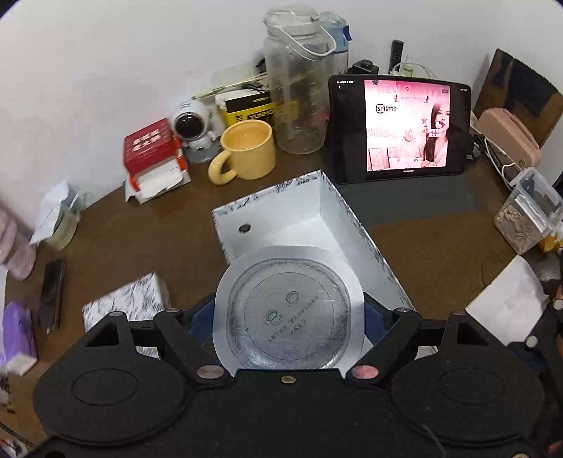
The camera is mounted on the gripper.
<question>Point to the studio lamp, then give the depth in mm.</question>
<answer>can't see any studio lamp</answer>
